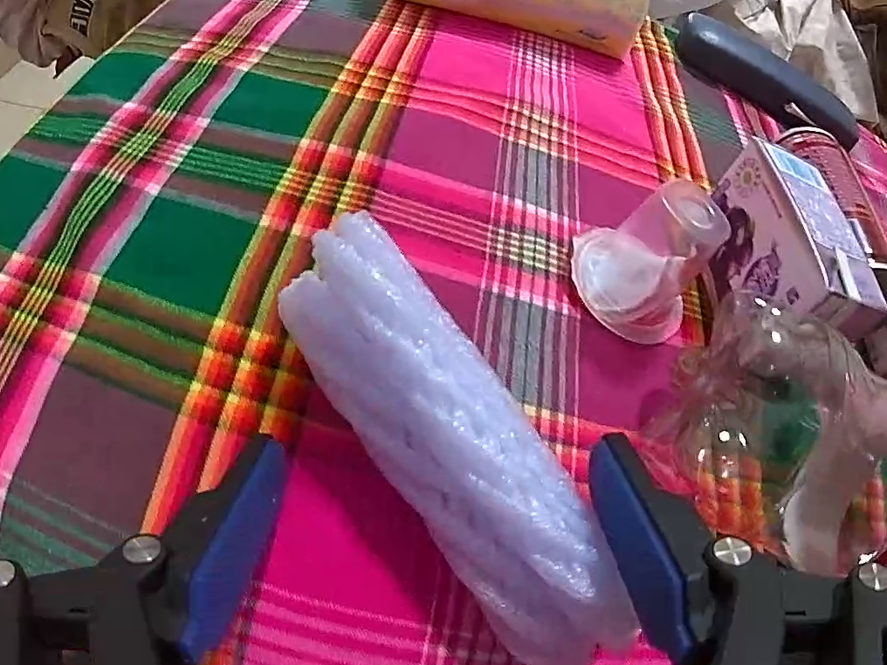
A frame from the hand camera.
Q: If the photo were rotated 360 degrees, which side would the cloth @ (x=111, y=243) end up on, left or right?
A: left
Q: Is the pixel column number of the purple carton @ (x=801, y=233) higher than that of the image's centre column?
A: yes
